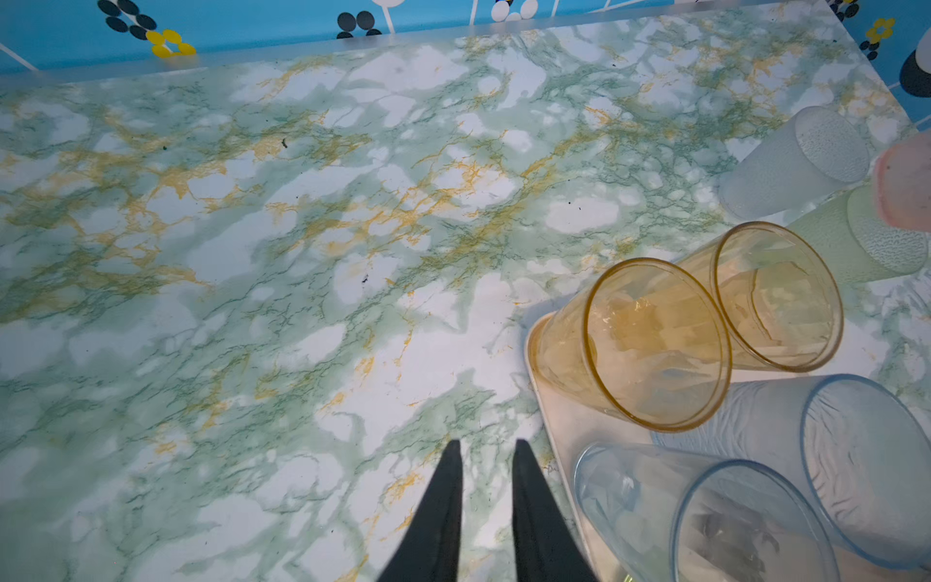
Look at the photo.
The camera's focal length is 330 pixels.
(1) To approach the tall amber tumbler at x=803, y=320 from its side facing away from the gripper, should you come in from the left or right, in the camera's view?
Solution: Right
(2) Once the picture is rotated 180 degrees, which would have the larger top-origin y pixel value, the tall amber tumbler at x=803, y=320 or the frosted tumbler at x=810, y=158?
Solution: The frosted tumbler
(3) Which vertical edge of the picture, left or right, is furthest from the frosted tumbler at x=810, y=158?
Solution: Left
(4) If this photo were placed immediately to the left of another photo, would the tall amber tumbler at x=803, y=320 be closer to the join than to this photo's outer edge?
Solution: Yes
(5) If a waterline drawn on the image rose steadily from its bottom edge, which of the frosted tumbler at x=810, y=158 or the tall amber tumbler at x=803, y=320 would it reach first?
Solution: The tall amber tumbler
